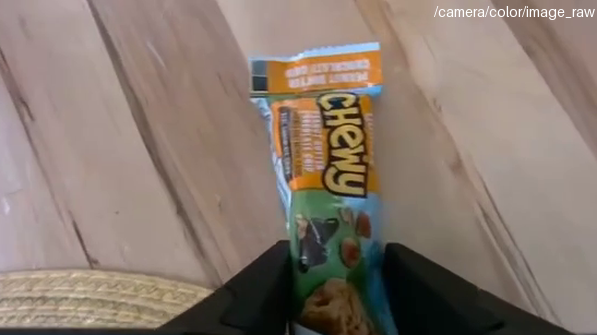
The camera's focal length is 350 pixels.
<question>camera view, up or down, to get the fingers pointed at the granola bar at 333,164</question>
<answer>Go up.</answer>
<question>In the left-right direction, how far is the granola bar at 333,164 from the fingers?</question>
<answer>0.5 centimetres to the left, roughly.</answer>
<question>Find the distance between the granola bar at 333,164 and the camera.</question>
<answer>Somewhere near 9.1 centimetres.</answer>
